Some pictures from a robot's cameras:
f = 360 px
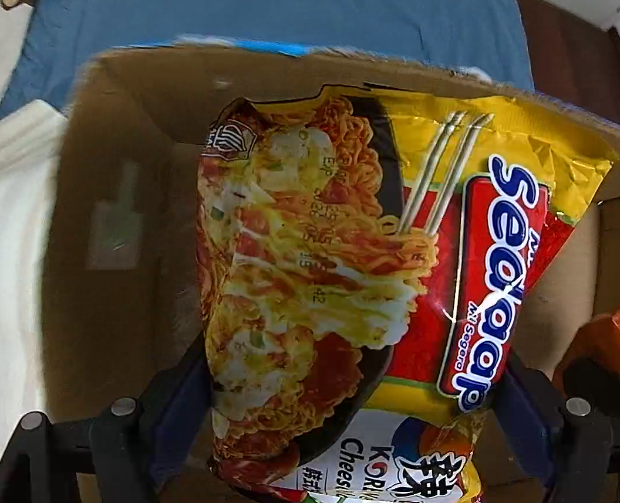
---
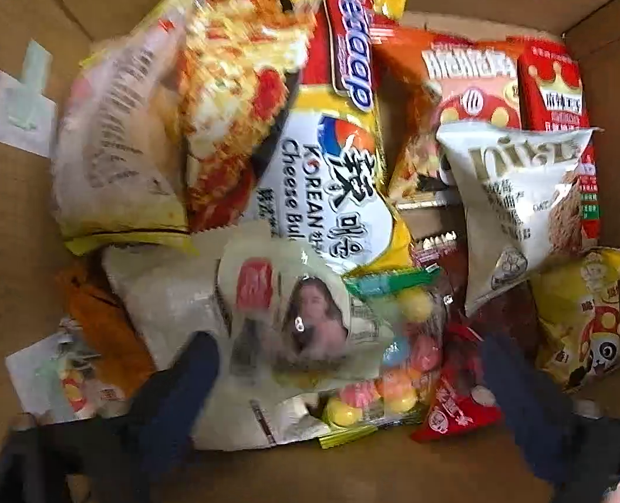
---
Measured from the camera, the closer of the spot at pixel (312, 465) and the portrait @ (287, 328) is the portrait @ (287, 328).
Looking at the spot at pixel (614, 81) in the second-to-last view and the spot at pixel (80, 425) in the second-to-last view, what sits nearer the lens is the spot at pixel (80, 425) in the second-to-last view.
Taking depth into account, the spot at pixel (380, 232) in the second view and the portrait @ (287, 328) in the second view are 6.1 cm apart.
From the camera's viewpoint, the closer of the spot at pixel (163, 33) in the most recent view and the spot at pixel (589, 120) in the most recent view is the spot at pixel (163, 33) in the most recent view.
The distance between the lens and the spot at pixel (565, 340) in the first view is 19.5 cm.
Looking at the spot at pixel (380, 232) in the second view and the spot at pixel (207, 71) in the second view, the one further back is the spot at pixel (380, 232) in the second view.
